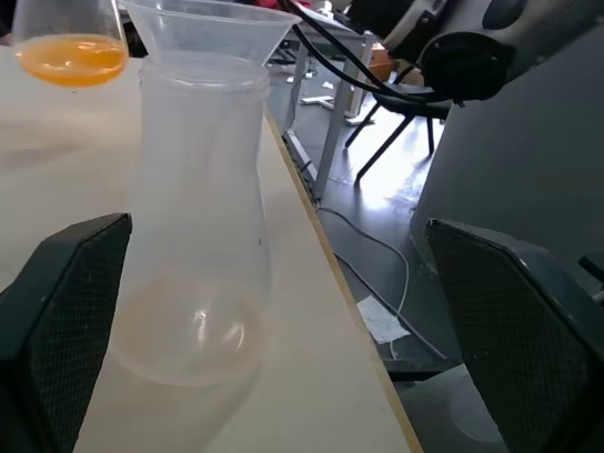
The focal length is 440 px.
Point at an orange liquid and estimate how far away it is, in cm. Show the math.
Pixel: (69, 58)
Opposite edges: (19, 60), (126, 60)
Size in the image = 126 - 19 = 107 px
Real size ≈ 7.2 cm
Depth = focal length * real size / size in the image = 440 * 7.2 / 107 = 29.6 cm
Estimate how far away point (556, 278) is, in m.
0.068
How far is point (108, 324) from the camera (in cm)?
8.5
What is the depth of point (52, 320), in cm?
6.2
